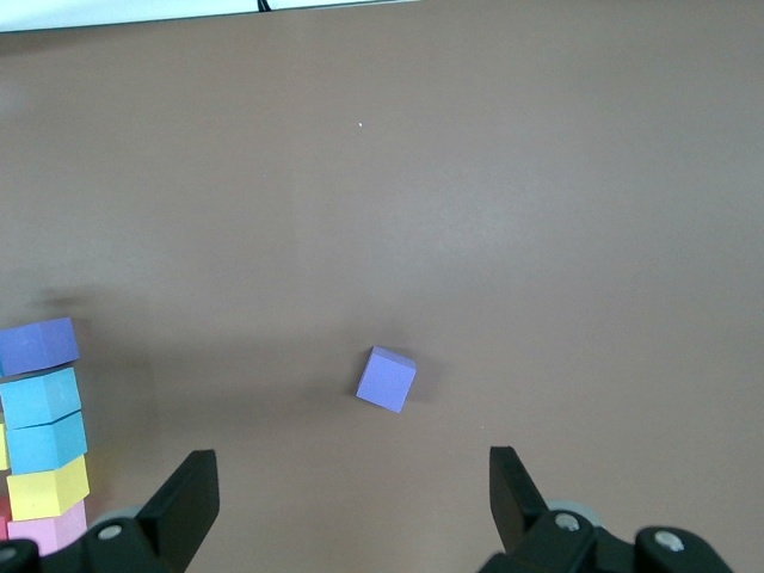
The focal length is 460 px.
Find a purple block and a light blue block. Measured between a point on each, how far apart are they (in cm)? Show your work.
Purple block: at (388, 375), depth ≈ 58.8 cm
Light blue block: at (38, 448), depth ≈ 59.6 cm
Difference across the image ≈ 46.6 cm
Depth difference = 59.6 - 58.8 = 0.8 cm
Distance = √(difference across the image² + depth difference²) = √(46.6² + 0.8²) = 46.6 cm
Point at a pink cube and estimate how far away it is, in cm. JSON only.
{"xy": [51, 534], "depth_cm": 60.3}
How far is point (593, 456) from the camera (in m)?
0.648
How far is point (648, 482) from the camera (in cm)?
64.8
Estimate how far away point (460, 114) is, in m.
0.625
